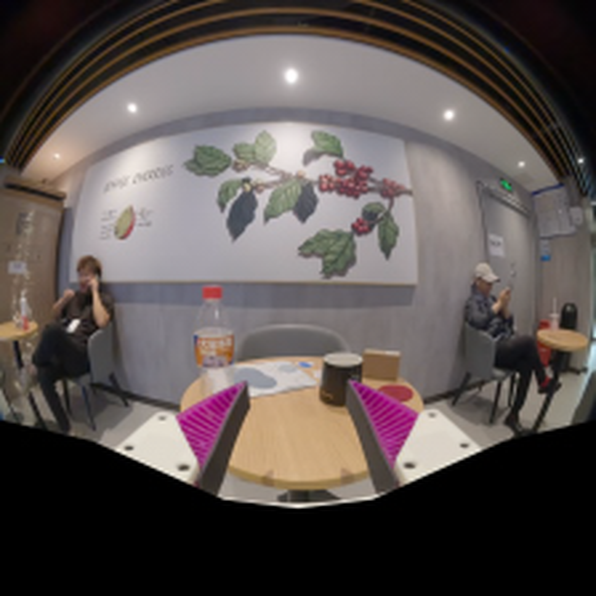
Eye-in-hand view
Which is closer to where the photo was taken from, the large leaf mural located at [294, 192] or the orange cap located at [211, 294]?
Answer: The orange cap.
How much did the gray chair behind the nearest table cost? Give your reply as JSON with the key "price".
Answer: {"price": "can't tell from the photo"}
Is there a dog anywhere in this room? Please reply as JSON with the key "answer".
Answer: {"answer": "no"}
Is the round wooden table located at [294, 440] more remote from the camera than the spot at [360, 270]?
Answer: No.
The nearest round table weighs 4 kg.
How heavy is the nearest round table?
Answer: 4 kg
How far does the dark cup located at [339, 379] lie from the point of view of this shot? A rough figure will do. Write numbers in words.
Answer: Forty-five centimetres.
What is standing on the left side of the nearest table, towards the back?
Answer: It is a plastic drink bottle with a red cap and an orange label.
